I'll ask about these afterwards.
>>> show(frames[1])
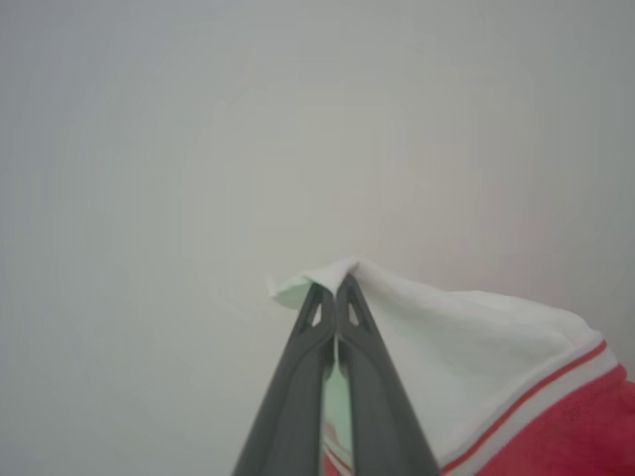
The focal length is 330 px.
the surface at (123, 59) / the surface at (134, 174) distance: 0.09 m
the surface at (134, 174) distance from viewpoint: 0.28 m
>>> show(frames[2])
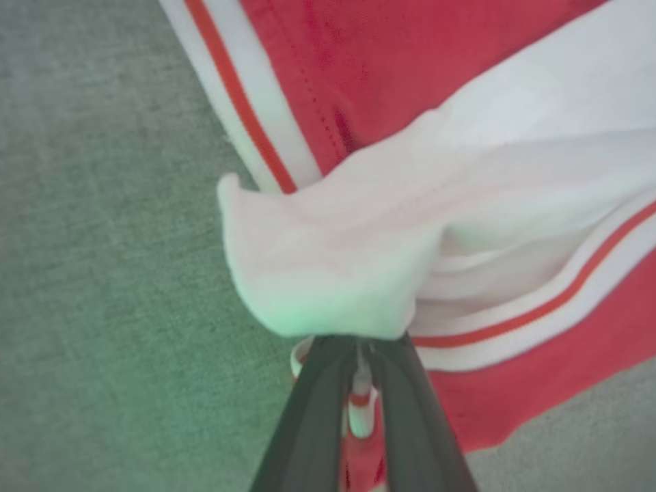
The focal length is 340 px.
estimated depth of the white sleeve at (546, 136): 0.08 m
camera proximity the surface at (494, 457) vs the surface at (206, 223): The surface at (206, 223)
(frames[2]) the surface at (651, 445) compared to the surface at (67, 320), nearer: The surface at (67, 320)
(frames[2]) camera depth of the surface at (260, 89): 0.07 m
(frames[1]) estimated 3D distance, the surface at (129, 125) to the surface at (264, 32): 0.14 m
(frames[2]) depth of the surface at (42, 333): 0.09 m
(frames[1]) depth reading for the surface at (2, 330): 0.28 m
